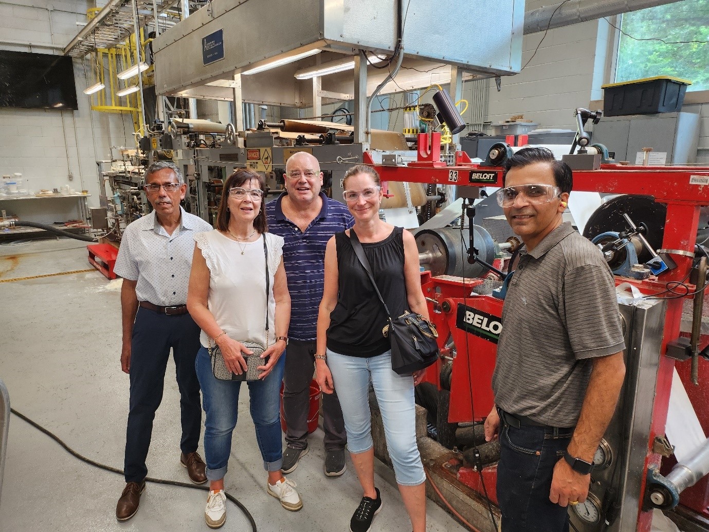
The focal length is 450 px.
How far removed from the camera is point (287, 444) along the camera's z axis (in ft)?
8.33

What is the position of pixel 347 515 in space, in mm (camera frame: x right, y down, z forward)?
(-34, 1176, 2135)

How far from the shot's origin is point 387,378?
1807 mm

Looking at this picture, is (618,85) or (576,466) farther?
(618,85)

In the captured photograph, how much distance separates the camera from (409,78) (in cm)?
501

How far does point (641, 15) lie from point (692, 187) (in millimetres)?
6485

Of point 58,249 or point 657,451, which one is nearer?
point 657,451

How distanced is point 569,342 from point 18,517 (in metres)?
2.55

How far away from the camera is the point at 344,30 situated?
3.12 meters

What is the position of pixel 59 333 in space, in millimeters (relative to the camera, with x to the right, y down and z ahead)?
(-2902, 661, 4465)

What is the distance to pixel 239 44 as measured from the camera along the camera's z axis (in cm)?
419

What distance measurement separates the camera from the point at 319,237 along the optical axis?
7.25 feet

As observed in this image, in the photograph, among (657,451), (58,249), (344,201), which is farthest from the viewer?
(58,249)

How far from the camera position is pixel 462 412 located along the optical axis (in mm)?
2174

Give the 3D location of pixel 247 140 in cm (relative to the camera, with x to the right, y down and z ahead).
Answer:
(-96, -113, 407)

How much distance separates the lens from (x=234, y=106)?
16.0ft

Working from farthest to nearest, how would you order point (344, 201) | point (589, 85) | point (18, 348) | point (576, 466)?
1. point (589, 85)
2. point (18, 348)
3. point (344, 201)
4. point (576, 466)

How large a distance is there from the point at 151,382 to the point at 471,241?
165 cm

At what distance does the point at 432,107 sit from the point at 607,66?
5.27 meters

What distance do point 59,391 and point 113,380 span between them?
0.35 meters

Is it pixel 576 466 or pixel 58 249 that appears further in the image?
pixel 58 249

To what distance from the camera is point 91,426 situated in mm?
2881

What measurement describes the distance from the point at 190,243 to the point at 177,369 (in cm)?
64
